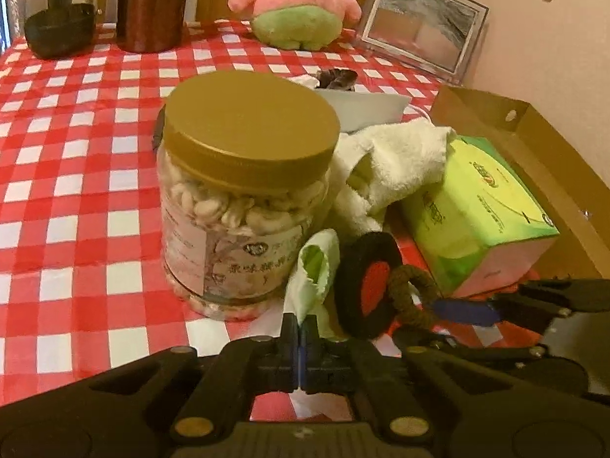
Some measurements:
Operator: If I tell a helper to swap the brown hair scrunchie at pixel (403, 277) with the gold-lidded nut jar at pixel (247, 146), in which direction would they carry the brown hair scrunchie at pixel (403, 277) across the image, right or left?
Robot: left
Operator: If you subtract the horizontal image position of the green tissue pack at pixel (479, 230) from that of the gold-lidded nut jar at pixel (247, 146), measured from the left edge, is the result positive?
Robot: no
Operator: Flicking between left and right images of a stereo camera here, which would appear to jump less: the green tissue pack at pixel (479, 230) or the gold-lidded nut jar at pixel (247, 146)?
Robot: the green tissue pack
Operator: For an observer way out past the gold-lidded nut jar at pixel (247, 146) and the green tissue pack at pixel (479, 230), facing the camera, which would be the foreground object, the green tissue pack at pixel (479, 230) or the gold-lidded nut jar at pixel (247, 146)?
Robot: the green tissue pack
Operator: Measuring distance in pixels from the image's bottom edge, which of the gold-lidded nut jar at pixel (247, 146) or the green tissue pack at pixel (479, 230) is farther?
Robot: the gold-lidded nut jar
